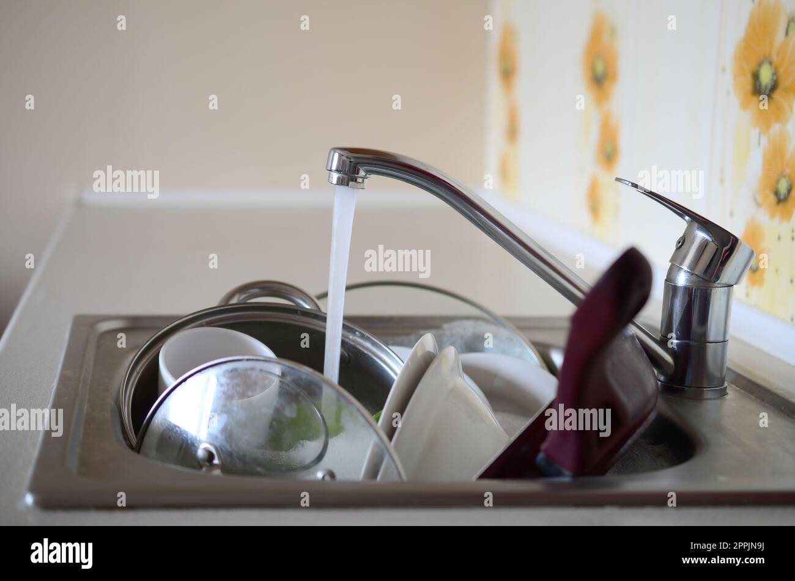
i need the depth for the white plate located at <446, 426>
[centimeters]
Approx. 82.8 centimeters.
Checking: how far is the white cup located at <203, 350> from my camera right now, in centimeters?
Approx. 95.5 centimeters.
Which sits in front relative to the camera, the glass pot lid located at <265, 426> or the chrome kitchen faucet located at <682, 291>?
The glass pot lid.
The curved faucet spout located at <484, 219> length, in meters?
Approx. 0.291 meters.
